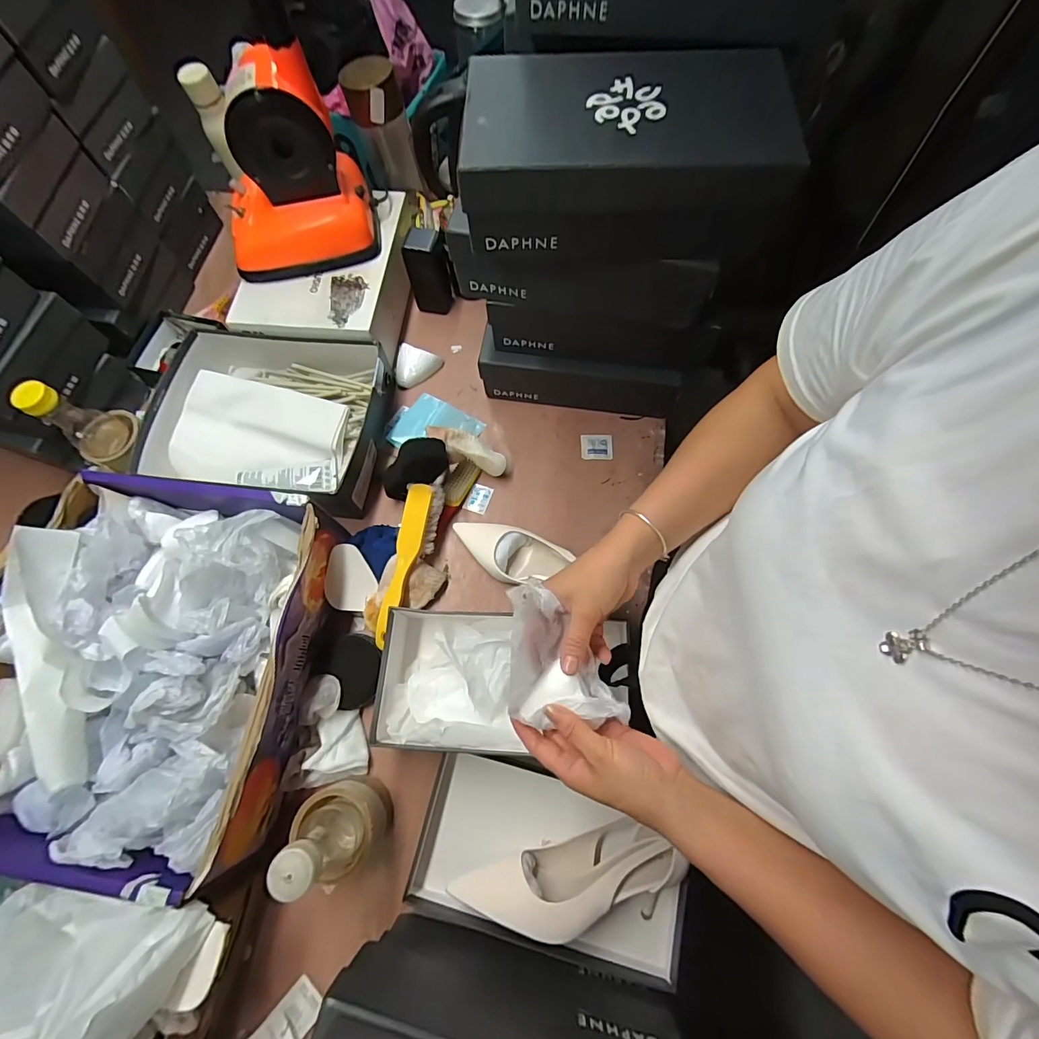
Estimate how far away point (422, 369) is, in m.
0.738
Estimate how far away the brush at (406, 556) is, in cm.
61.9
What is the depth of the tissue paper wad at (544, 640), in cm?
40.0
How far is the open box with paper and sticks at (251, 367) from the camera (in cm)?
69.3
